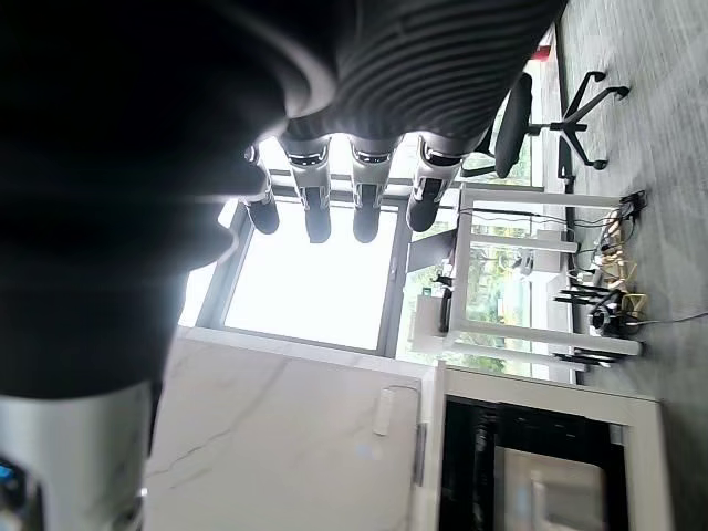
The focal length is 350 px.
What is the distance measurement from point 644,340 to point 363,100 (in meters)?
1.662

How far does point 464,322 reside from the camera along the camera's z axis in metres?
1.385

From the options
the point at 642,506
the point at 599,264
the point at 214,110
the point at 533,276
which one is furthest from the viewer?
the point at 533,276

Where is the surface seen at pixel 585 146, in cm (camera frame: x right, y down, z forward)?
(135.3, -74.5, 192.3)

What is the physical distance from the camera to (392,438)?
5.561 ft

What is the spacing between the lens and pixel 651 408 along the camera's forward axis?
1.166 m

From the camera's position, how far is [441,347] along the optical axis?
63.88 inches

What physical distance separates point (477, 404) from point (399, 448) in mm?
605

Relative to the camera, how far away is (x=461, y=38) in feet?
0.212

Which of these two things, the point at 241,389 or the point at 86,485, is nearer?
the point at 86,485

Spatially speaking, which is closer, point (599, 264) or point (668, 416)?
point (668, 416)

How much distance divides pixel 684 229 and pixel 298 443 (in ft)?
5.755

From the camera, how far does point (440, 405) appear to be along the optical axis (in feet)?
3.982

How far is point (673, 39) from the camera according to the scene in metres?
1.287

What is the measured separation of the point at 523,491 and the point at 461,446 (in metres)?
0.298

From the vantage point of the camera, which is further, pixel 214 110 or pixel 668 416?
pixel 668 416

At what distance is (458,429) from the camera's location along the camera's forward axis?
120.8 cm

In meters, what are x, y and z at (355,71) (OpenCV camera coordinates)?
(0.004, -0.044, 0.073)

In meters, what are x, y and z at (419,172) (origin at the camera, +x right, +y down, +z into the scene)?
(0.033, -0.044, 0.140)

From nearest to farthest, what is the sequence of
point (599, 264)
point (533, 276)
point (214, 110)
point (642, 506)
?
point (214, 110) → point (642, 506) → point (599, 264) → point (533, 276)

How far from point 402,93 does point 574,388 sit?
1452 mm

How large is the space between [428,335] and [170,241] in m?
1.541

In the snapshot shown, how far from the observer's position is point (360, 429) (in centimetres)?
172.8
